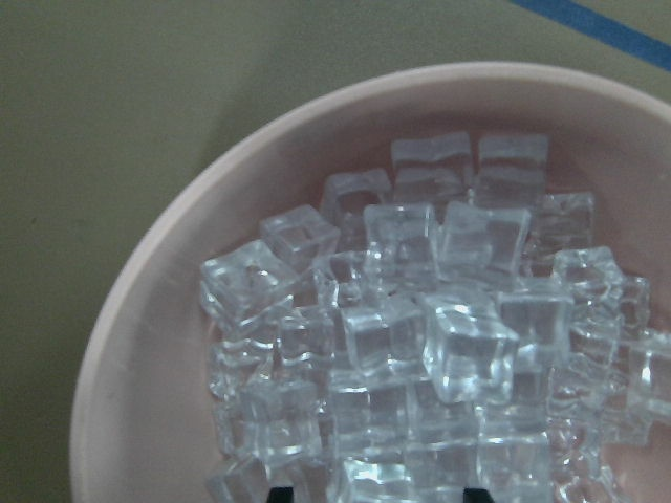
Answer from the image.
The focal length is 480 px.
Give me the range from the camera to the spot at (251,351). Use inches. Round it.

Roughly 7 inches from the viewpoint.

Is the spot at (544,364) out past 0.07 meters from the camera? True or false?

True

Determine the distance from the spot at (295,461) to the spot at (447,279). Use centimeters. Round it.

~8 centimeters

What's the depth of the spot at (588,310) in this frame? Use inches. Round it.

6 inches from the camera.

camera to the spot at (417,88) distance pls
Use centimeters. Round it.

Looks like 11 centimeters.

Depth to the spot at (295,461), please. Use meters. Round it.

Somewhere near 0.17 meters.

